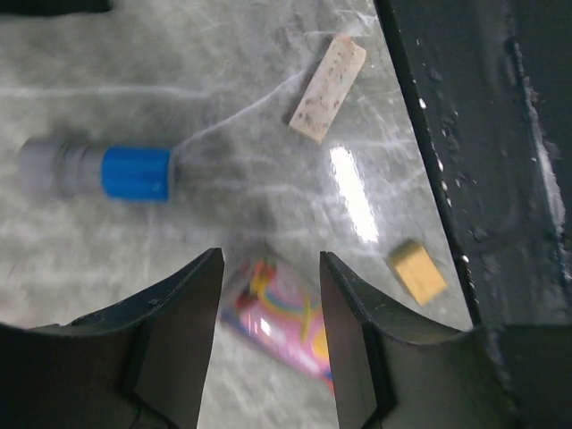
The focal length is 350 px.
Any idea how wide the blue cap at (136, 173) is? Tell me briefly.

The blue cap at (136, 173): about 3.3 cm.

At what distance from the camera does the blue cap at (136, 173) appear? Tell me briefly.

I'd say 17.3 cm.

